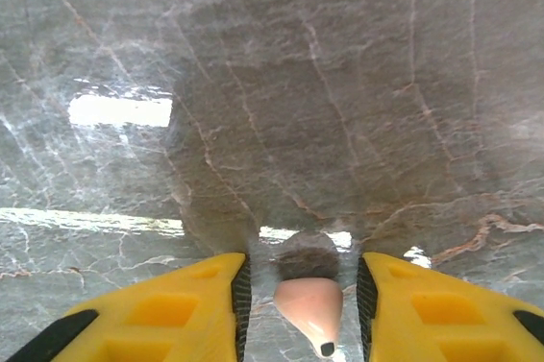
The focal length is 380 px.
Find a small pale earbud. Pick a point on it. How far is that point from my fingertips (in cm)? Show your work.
Where the fingertips would meet: at (305, 269), depth ≈ 9.3 cm
Small pale earbud: at (309, 301), depth ≈ 8.5 cm
Forward = object depth - fingertip depth = 8.5 - 9.3 = -0.8 cm
Right of the fingertips ≈ 0.1 cm
Down from the fingertips ≈ 0.4 cm
Straight-line distance = √(forward² + right² + down²) = √((-0.8)² + 0.1² + 0.4²) = 0.9 cm
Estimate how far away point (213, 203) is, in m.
0.081
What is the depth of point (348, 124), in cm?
7.1
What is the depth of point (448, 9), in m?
0.061
